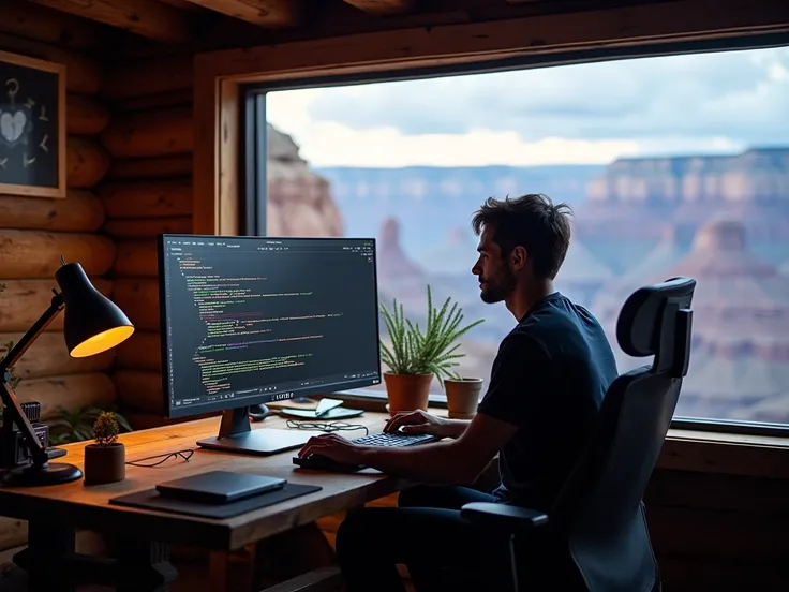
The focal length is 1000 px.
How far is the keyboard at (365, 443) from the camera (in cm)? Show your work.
Endpoints: (292, 462), (437, 438)
Real size: about 39.3 cm
Apparent size = sqrt((437 - 292)^2 + (462 - 438)^2) = 147 px
Distance = focal length * real size / apparent size = 1000 * 39.3 / 147 = 267.3 cm
